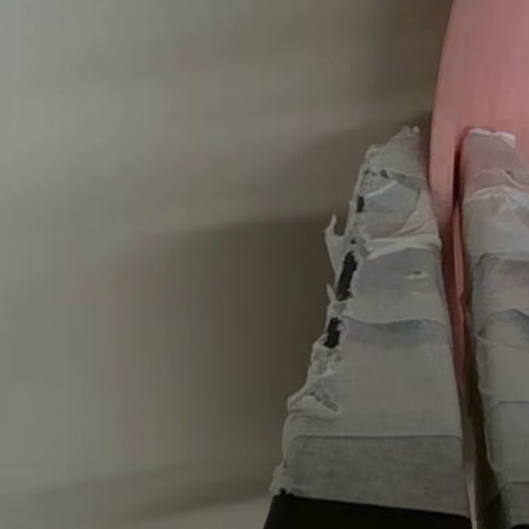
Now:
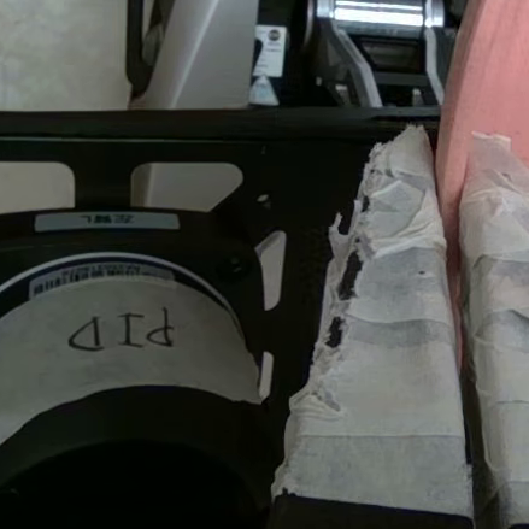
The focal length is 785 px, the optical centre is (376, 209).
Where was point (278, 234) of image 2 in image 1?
out of view
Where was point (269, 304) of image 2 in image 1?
out of view
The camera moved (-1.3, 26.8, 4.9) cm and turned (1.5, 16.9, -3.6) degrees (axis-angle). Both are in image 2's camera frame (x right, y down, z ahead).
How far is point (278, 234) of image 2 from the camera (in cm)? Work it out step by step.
Match in image 1: out of view, so can't triangulate
Estimated depth ≈ 25.8 cm
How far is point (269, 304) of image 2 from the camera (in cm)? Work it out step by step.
Match in image 1: out of view, so can't triangulate
Estimated depth ≈ 26.7 cm
